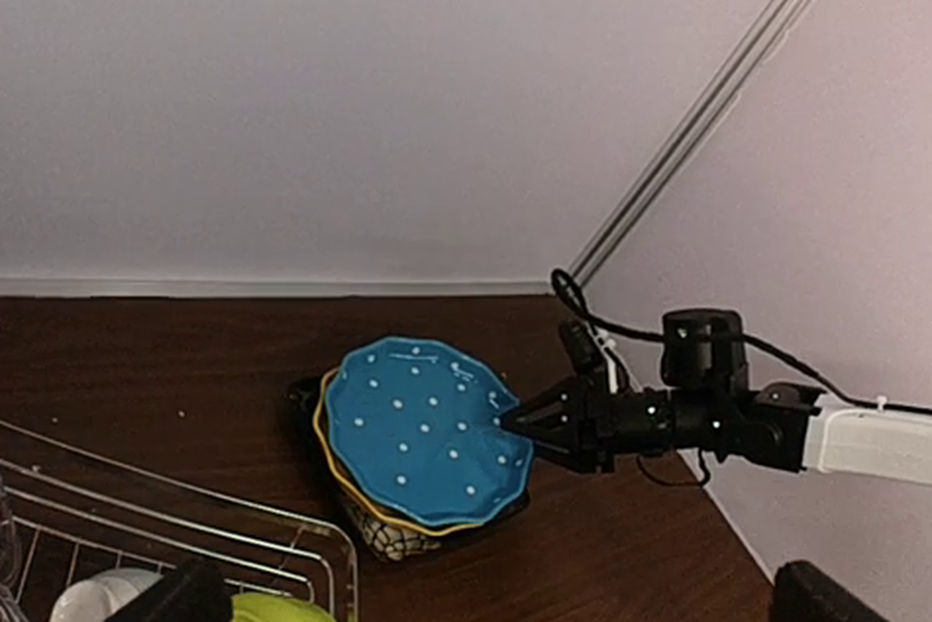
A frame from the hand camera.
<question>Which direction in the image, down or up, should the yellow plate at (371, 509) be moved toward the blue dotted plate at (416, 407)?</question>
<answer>up</answer>
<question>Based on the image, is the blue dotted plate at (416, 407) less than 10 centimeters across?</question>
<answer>no</answer>
